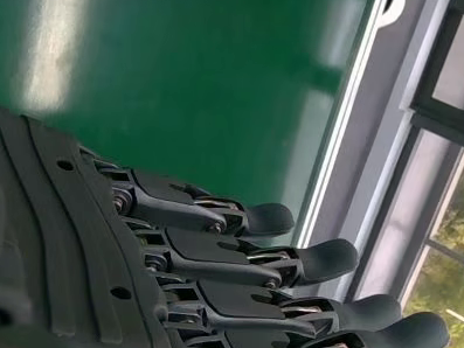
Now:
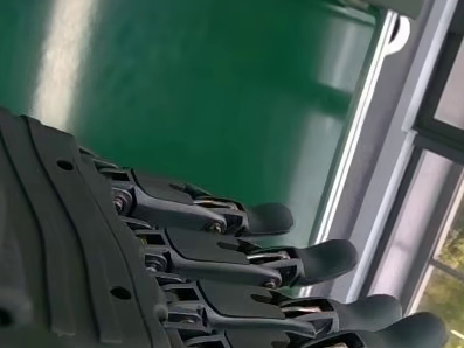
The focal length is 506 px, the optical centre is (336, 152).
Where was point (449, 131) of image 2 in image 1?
[447, 110]
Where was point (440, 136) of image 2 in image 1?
[438, 115]
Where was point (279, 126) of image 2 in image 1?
[269, 100]
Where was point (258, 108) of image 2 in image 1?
[247, 80]
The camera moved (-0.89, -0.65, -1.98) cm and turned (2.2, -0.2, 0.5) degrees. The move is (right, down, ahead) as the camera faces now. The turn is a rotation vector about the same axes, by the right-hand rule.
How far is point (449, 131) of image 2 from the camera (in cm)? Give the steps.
Match in image 1: (447, 110)
Lens distortion: small
Without the rotation = (447, 110) rotated by (-2.2, 0.2, -0.5) degrees = (448, 129)
Parallax in y = 129 - 131 = -2 px, too small to triangulate
Depth ~ 272.2 cm
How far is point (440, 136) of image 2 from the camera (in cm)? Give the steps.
Match in image 1: (438, 115)
Lens distortion: small
Without the rotation = (438, 115) rotated by (-2.2, 0.2, -0.5) degrees = (439, 134)
Parallax in y = 134 - 136 = -2 px, too small to triangulate
Depth ~ 274.2 cm
